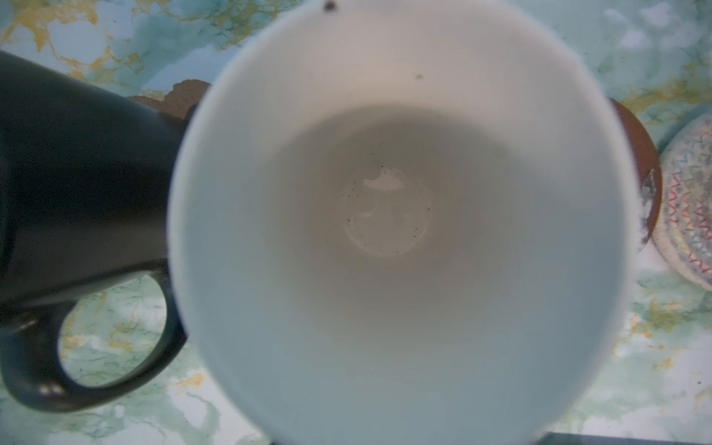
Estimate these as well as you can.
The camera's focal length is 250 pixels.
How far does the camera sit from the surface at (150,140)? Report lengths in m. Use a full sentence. From where the picture was taken, the surface at (150,140) is about 0.097 m away.
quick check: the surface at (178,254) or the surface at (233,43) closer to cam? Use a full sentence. From the camera's viewpoint, the closer of the surface at (178,254) and the surface at (233,43) is the surface at (178,254).
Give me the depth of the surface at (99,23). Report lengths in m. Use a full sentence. The camera is separated from the surface at (99,23) by 0.159 m.
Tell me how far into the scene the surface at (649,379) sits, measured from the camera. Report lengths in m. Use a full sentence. The depth of the surface at (649,379) is 0.160 m.
